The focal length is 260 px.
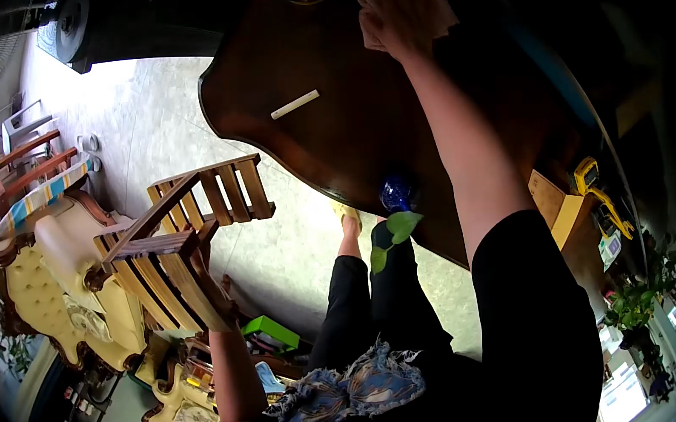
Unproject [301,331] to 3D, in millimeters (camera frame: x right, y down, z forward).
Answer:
(-238, 791, 1573)

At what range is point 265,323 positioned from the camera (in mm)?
1250

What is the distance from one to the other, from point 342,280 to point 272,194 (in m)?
0.526

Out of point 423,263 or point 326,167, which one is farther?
point 423,263

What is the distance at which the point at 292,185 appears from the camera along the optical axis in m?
1.127

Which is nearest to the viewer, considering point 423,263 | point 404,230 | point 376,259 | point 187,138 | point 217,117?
point 404,230

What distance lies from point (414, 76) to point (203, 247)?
0.427 m

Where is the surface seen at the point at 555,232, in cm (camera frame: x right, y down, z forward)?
(45.4, 5.5, 40.5)

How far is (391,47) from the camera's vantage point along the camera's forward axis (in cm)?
36.3

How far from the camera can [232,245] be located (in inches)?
51.03

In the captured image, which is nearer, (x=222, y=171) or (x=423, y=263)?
(x=222, y=171)

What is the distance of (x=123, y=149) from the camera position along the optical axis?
40.90 inches

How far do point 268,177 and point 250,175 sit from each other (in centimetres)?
71.7

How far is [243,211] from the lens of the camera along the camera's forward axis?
43.9cm

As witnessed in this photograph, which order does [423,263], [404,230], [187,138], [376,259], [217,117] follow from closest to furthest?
[404,230] < [376,259] < [217,117] < [187,138] < [423,263]

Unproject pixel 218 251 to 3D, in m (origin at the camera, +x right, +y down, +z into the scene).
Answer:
(-0.659, 0.232, 1.328)

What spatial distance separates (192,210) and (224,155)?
72.7cm

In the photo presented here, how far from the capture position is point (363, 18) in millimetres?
363

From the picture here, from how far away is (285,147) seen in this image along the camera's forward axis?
0.500 meters

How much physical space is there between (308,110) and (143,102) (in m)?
1.044

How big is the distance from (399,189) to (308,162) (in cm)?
18.9

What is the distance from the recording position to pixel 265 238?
1.262 m
